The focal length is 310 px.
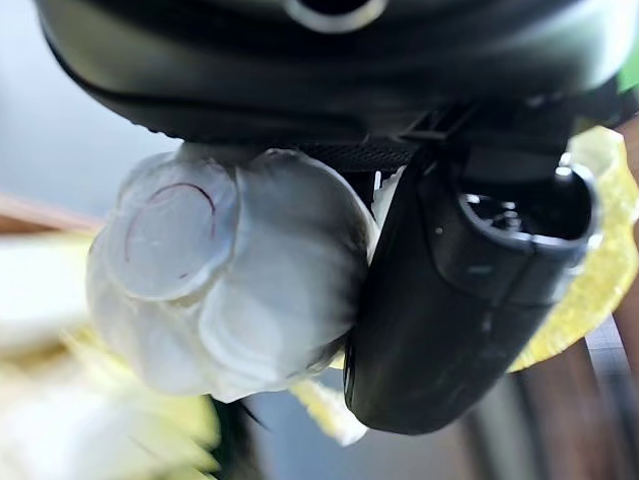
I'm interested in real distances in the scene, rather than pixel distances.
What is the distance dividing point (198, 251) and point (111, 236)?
2.6 cm

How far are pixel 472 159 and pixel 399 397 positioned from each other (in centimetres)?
5.5

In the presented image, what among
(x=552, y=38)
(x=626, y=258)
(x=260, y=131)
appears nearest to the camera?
(x=552, y=38)

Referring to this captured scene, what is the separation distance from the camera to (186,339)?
7.4 centimetres

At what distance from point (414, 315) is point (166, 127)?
0.062m

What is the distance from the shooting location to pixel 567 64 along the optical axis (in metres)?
0.043

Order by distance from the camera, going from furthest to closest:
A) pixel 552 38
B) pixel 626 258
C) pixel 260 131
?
pixel 626 258, pixel 260 131, pixel 552 38

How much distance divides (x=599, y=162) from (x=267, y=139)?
10.0cm

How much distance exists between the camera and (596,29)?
40mm

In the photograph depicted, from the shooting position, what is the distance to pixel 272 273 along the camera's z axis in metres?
0.069

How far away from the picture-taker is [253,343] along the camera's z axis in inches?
2.87

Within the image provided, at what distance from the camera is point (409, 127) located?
0.054 m

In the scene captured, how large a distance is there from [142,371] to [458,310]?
0.078 meters

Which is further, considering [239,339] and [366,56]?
[239,339]

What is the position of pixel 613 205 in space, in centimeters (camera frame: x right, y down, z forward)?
(8.9, -1.1, 9.0)

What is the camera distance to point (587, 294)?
99 millimetres

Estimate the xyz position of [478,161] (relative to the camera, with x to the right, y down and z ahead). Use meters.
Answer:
(0.025, -0.012, 0.048)

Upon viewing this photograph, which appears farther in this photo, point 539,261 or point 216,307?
point 216,307

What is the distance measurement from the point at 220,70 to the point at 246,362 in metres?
0.061

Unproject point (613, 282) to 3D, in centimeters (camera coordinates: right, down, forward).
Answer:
(9.6, 1.4, 9.5)

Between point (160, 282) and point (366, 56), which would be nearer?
point (366, 56)

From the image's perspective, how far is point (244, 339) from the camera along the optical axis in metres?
0.073

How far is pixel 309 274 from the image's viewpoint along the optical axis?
70 millimetres
